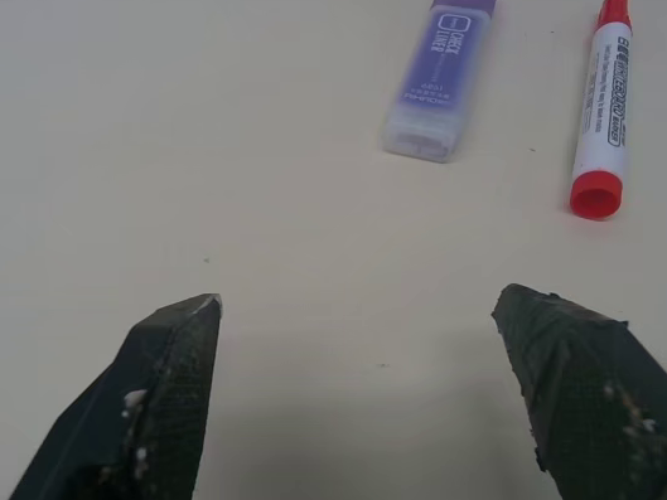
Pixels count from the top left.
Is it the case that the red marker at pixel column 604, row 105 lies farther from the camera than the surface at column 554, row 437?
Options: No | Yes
Yes
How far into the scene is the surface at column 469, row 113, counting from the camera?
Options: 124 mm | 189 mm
189 mm
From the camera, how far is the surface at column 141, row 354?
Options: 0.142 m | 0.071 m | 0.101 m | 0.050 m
0.071 m
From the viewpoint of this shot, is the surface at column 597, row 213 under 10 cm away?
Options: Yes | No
No
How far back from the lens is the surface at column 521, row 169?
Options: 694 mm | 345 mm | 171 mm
171 mm
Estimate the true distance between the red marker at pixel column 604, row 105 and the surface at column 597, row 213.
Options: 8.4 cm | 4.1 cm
4.1 cm
